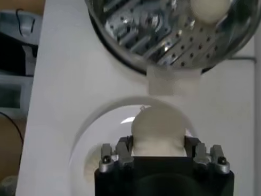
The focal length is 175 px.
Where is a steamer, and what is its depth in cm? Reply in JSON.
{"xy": [159, 37], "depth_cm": 32.6}
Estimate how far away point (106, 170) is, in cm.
14.1
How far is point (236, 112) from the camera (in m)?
0.49
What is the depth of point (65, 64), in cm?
44.4
